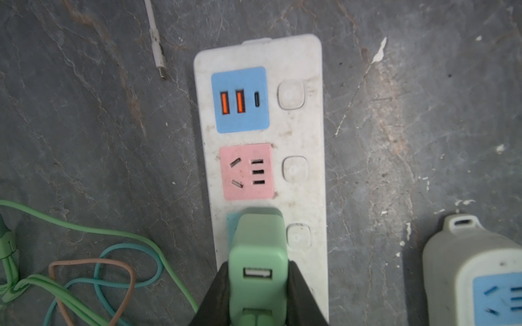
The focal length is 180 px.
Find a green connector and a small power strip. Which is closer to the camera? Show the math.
Green connector: at (258, 258), depth ≈ 7.8 cm
Small power strip: at (260, 79), depth ≈ 10.9 cm
Compare the depths: 7.8 < 10.9
Closer to the camera: green connector
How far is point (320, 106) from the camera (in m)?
0.108
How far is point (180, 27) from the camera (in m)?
0.138
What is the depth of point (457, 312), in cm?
11.7
